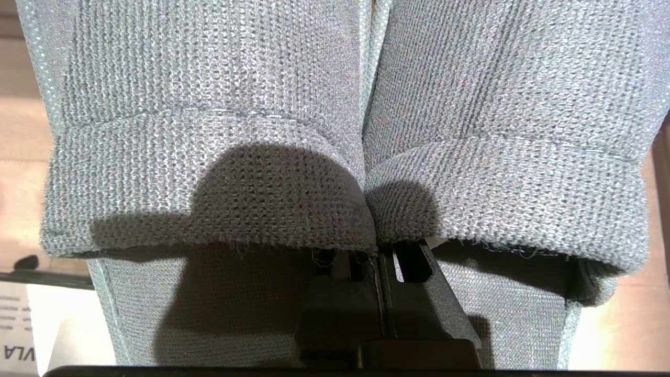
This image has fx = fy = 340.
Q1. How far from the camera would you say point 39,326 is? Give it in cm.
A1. Approximately 35.2 cm

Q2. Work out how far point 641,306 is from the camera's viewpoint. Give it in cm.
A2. Approximately 64.7 cm

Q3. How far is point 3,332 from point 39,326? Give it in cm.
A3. Approximately 3.3 cm

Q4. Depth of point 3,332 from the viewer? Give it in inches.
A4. Approximately 13.7 in

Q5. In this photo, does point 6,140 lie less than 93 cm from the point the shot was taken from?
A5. Yes

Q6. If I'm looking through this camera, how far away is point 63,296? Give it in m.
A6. Approximately 0.357 m

